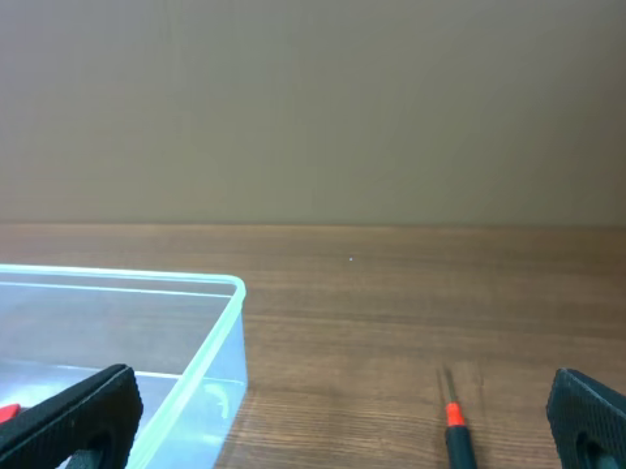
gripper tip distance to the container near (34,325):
0.380 meters
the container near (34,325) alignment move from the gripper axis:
0.270 meters to the left, 0.151 meters down
